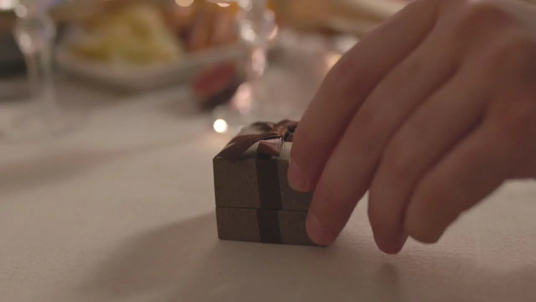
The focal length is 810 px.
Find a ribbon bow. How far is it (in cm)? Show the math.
Location: (264, 139)
Edges: (216, 155), (297, 124)
Size in pixels = sqrt((297 - 216)^2 + (155 - 124)^2) = 87 px
Actual size: about 3.8 cm
Distance = focal length * actual size / size in pixels = 810 * 3.8 / 87 = 35.4 cm
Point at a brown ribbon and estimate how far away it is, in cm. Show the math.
Location: (264, 170)
Edges: (261, 122), (269, 242)
Size in pixels = sqrt((269 - 261)^2 + (242 - 122)^2) = 120 px
Actual size: about 5.1 cm
Distance = focal length * actual size / size in pixels = 810 * 5.1 / 120 = 34.4 cm
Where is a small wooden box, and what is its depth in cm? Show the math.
Location: (260, 187)
Edges: (251, 125), (266, 242)
Size in pixels = sqrt((266 - 251)^2 + (242 - 125)^2) = 118 px
Actual size: about 5.0 cm
Distance = focal length * actual size / size in pixels = 810 * 5.0 / 118 = 34.3 cm
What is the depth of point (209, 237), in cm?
36.2
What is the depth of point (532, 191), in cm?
39.9
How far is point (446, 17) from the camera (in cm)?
31.5
